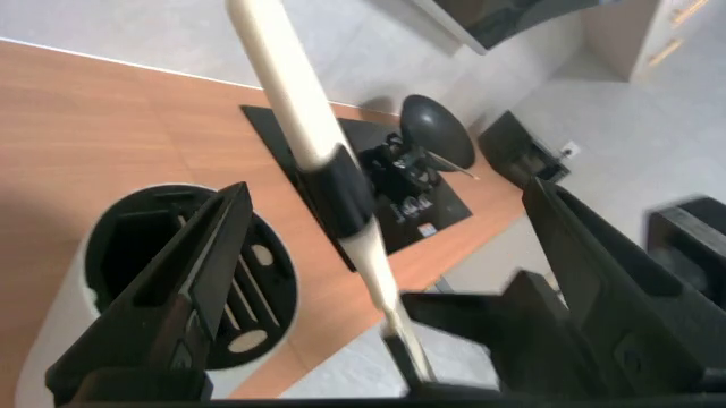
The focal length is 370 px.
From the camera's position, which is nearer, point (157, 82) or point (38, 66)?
point (38, 66)

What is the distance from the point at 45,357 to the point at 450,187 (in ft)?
3.552

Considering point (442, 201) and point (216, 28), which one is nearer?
point (216, 28)

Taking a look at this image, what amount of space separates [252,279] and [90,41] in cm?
58.1

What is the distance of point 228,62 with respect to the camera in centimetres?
76.8

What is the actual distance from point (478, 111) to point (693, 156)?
916 millimetres

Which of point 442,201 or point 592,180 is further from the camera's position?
point 592,180

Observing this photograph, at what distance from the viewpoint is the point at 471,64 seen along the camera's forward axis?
1.298 m

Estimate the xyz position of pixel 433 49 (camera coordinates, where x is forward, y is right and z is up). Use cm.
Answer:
(109.2, 21.8, 47.9)

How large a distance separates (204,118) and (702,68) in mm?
1941

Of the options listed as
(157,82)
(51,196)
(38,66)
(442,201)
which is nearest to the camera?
(51,196)

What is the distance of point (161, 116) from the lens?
0.591 m

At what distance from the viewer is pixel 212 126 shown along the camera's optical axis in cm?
66.9

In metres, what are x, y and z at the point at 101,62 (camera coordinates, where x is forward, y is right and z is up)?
(0.568, -0.409, 0.230)

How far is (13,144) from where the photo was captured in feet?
1.300

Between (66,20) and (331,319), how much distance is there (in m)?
0.604

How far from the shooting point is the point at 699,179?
151.3 centimetres

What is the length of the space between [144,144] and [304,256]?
0.962 feet

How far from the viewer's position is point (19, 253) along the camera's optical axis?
0.338 meters

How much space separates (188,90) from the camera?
2.259 feet

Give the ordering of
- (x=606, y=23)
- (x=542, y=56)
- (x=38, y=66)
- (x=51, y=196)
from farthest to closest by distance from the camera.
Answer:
(x=542, y=56) → (x=606, y=23) → (x=38, y=66) → (x=51, y=196)

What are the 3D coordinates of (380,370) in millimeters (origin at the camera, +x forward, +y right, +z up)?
(1661, 89, -735)

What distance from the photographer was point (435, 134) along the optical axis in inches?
45.72
